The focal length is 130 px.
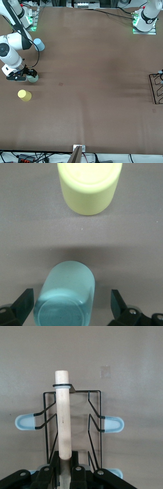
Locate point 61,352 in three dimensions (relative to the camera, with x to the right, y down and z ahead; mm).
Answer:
(-47, -130, 307)

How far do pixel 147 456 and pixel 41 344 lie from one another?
0.368m

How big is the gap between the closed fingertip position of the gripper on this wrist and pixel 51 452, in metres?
0.176

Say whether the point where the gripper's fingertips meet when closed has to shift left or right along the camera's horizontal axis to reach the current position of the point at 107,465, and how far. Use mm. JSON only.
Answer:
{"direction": "right", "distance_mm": 83}

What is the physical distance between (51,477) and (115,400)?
0.246 metres

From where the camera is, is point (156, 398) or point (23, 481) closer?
point (23, 481)

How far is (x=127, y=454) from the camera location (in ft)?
1.062

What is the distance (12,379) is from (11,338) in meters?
0.098

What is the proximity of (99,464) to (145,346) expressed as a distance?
0.985 feet

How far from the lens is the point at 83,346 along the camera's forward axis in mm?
307

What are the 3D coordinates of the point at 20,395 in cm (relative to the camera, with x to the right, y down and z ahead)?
(-14.9, -2.9, 31.3)

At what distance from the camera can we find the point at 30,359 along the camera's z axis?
0.308 metres

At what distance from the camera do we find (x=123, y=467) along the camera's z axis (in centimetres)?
32.6

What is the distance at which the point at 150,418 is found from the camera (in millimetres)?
318

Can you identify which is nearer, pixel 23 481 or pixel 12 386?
pixel 23 481

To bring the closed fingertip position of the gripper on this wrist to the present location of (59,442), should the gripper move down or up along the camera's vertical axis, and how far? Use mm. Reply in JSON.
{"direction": "up", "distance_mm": 25}

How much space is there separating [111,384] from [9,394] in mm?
249

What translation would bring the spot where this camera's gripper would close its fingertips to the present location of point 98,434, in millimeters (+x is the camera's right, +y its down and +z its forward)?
(59, 1, 157)

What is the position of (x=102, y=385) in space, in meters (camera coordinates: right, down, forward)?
(0.049, -0.052, 0.313)

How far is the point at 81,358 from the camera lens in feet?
1.012

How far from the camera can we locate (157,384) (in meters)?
0.313

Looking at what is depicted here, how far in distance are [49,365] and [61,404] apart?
0.203 m

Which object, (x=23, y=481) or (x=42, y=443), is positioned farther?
(x=42, y=443)

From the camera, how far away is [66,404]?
14.0 cm

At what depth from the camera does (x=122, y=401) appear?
315 millimetres
